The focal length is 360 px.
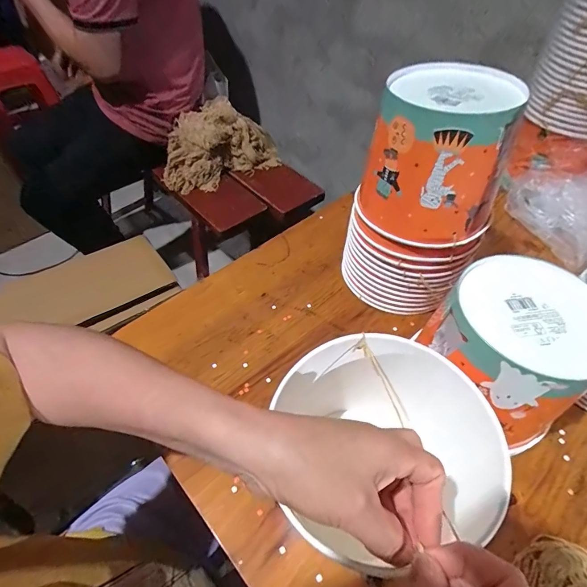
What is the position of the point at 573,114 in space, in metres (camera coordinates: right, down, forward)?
(0.414, -0.264, 0.525)

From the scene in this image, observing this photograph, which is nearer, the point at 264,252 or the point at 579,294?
the point at 579,294

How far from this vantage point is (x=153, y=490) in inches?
19.22

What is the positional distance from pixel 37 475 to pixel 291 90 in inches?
46.88

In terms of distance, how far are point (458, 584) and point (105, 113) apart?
1.175 metres

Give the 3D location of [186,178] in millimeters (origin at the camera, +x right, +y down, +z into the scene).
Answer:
(-306, -329, 1019)

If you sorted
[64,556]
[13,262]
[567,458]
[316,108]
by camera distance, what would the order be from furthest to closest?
[13,262]
[316,108]
[567,458]
[64,556]

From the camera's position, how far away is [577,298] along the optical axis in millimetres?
315

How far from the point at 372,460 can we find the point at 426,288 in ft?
0.950

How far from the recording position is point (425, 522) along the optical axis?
0.210 metres

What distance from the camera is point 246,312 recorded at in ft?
1.601

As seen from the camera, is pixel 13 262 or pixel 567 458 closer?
pixel 567 458

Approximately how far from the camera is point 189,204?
3.465 ft

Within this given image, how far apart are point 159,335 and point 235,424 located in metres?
0.292

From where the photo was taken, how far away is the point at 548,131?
1.832 ft

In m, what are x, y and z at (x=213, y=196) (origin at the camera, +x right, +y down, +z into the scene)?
(-0.233, -0.283, 1.039)

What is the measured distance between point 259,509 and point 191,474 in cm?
7.6

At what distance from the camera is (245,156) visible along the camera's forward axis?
1066 millimetres

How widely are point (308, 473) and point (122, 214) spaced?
1832 millimetres

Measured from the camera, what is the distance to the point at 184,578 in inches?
12.81

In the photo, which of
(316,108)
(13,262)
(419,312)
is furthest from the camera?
(13,262)

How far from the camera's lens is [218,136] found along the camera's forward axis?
99.8 cm

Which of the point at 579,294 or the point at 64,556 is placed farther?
the point at 579,294
